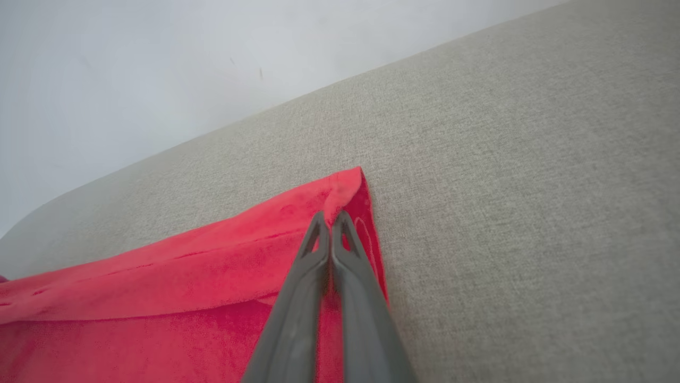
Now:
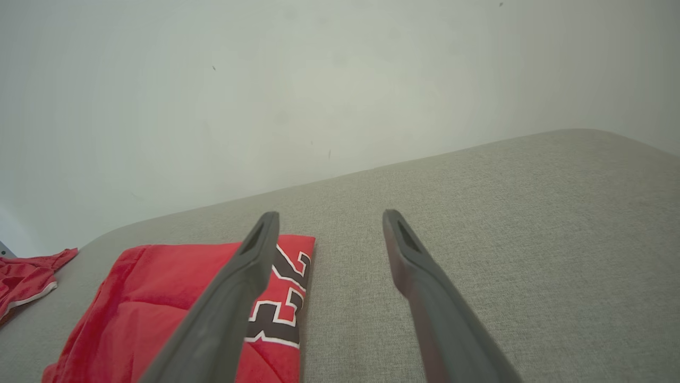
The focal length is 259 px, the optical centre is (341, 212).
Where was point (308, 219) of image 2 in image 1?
[191, 211]
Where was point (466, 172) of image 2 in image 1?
[431, 96]
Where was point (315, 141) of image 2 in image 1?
[234, 66]
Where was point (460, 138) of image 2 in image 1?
[438, 29]
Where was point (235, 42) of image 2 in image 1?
out of view
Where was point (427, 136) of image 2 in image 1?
[391, 34]
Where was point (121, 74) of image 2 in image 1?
out of view
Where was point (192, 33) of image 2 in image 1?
out of view
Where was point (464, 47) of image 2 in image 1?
out of view
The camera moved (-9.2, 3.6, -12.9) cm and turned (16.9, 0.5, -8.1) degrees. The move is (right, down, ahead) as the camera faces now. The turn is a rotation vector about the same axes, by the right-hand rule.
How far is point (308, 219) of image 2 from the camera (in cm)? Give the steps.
Same point in image 1: (191, 211)
Lens distortion: small
Corrected for the turn = (191, 211) rotated by (-16.9, -0.5, 8.1) degrees = (179, 267)
Shift in x = 179 - 308 = -129 px
Pixels from centre = 179 - 341 = -162 px
Depth = (focal length · move right - pixels from centre · move ahead) / shift = (259 · (-9.2) - (-162) · (-12.9)) / (-129) = (-2382.8 - 2089.8) / (-129) = -4472.6 / (-129) = 34.7 cm
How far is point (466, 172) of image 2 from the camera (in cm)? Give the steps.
Same point in image 1: (431, 96)
Lens distortion: small
Corrected for the turn = (431, 96) rotated by (-16.9, -0.5, 8.1) degrees = (431, 191)
Shift in x = 431 - 466 = -35 px
Pixels from centre = 431 - 341 = 90 px
Depth = (focal length · move right - pixels from centre · move ahead) / shift = (259 · (-9.2) - 90 · (-12.9)) / (-35) = (-2382.8 - (-1161)) / (-35) = -1221.8 / (-35) = 34.9 cm
